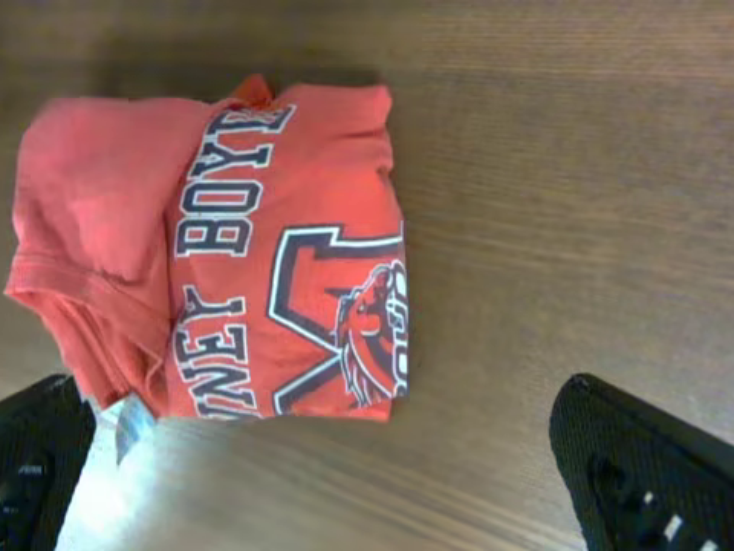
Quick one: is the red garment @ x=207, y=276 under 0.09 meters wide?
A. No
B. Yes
A. No

